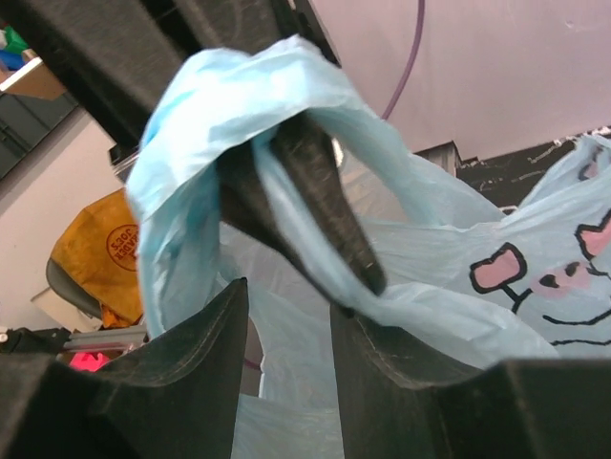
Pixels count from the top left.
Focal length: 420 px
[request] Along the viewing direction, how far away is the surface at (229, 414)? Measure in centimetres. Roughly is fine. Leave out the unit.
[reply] 11
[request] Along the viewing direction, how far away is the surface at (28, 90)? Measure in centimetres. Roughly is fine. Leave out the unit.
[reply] 74
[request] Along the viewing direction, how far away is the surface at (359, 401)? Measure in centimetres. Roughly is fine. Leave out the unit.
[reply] 8
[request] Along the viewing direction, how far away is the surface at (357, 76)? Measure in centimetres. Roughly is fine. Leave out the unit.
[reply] 61
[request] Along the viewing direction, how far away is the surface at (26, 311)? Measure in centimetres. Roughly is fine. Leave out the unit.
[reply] 174
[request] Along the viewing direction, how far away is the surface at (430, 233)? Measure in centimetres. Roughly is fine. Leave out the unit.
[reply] 14
